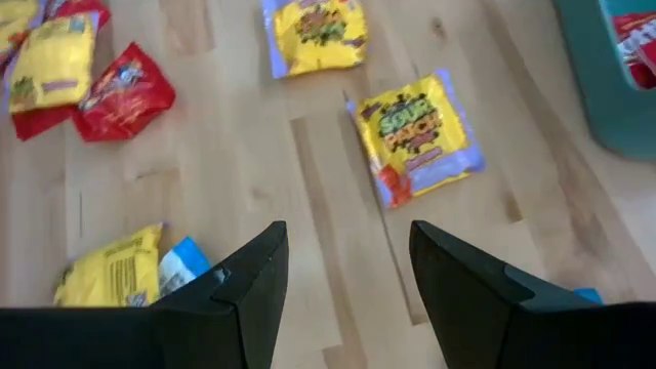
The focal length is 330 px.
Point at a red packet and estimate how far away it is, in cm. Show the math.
Position in the image: (133, 92)
Edge pixels: (84, 138), (158, 67)
Span in pixels = √((158 − 84)² + (138 − 67)²) = 103 px
True span ≈ 7.5 cm
Distance = focal length × true span / span in pixels = 330 × 7.5 / 103 = 24.0 cm
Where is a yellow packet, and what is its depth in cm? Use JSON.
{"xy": [48, 72], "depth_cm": 24.4}
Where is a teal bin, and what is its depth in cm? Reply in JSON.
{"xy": [620, 106], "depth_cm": 18.5}
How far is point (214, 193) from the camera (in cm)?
23.7
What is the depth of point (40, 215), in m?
0.246
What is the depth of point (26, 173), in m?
0.256
